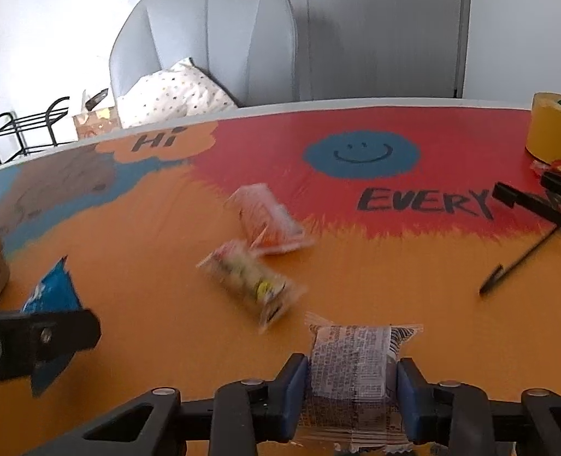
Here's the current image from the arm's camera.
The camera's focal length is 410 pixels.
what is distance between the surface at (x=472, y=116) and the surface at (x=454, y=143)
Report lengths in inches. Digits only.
3.2
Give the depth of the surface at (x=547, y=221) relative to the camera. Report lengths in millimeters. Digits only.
235
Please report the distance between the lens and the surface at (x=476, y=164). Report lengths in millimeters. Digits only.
305
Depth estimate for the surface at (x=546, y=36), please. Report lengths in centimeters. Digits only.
90.9
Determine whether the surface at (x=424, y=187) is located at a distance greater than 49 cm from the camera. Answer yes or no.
No.
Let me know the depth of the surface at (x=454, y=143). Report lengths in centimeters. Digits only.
33.8
